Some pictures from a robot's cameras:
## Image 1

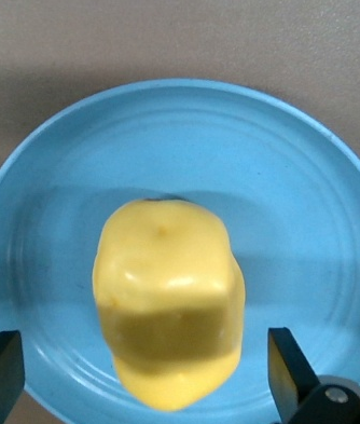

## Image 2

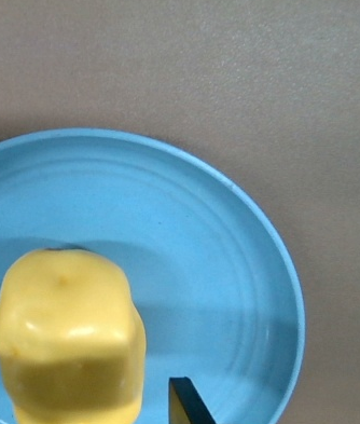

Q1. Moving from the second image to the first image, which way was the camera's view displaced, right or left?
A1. left

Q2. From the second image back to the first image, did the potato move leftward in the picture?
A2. no

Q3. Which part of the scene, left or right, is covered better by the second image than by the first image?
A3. right

